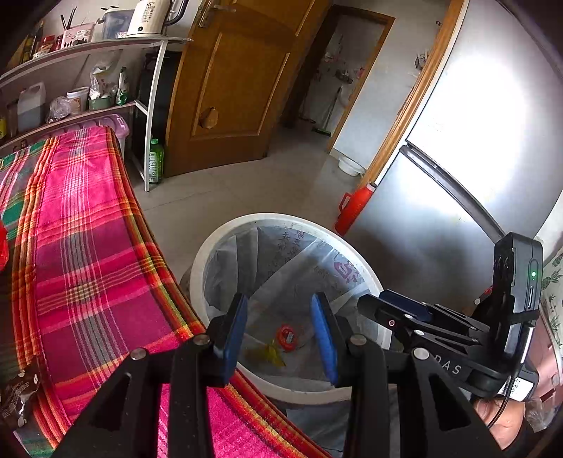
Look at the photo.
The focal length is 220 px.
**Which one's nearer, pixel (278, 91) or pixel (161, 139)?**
Of pixel (278, 91) and pixel (161, 139), the camera is closer to pixel (161, 139).

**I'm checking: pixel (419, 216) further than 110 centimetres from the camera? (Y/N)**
N

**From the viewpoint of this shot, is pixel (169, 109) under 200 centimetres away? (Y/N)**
Y

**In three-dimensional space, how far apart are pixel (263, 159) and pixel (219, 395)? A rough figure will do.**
The segment joining pixel (263, 159) and pixel (219, 395) has a length of 164 centimetres.

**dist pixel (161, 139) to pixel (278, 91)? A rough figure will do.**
Taking depth into account, pixel (161, 139) and pixel (278, 91) are 77 centimetres apart.

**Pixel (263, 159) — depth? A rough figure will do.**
Pixel (263, 159) sits 157 centimetres from the camera.

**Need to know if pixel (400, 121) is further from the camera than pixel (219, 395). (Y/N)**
Y

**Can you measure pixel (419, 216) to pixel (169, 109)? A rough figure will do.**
The distance from pixel (419, 216) to pixel (169, 109) is 108 centimetres.

